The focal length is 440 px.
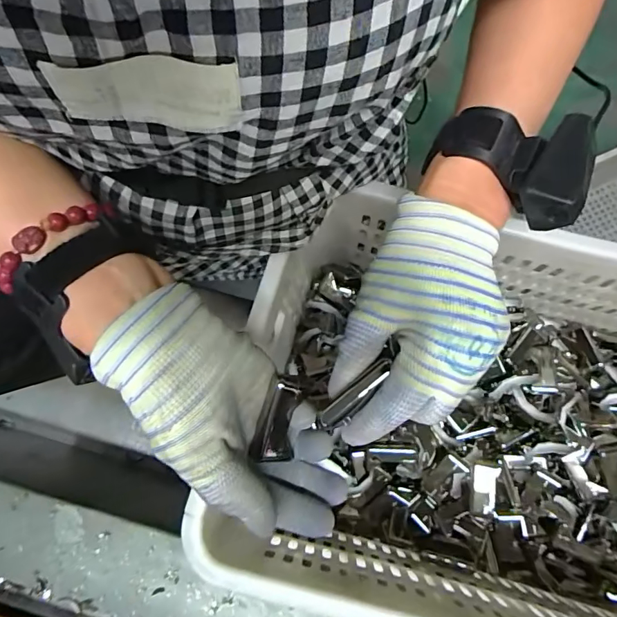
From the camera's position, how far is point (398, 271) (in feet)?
0.826

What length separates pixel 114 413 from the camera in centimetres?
64.5

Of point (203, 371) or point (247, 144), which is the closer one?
point (247, 144)

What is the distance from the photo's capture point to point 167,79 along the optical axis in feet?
0.538

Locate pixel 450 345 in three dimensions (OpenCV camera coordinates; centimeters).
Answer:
(7.3, 1.9, 22.4)

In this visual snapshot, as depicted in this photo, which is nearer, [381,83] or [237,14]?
[237,14]

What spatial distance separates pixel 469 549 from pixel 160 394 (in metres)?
0.426

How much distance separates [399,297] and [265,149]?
0.104 metres

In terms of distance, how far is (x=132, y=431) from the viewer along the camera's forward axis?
0.639m

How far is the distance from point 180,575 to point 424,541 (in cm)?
25.9

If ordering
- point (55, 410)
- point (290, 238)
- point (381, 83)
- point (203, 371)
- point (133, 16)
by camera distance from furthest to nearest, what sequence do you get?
point (55, 410) → point (290, 238) → point (203, 371) → point (381, 83) → point (133, 16)

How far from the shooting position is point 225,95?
16.7cm

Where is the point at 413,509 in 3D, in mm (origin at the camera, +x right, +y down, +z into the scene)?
(118, 225, 492)

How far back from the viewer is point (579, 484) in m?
0.490

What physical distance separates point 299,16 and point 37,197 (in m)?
0.181

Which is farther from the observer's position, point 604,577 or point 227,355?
point 604,577

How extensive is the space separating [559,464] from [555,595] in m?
0.139

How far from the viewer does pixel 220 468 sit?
236mm

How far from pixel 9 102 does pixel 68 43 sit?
42 mm

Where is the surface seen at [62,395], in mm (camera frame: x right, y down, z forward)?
(-353, 125, 657)

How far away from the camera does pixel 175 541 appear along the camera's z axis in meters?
0.444

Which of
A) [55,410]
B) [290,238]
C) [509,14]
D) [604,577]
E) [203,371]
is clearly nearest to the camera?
[203,371]

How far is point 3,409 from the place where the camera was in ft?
2.161
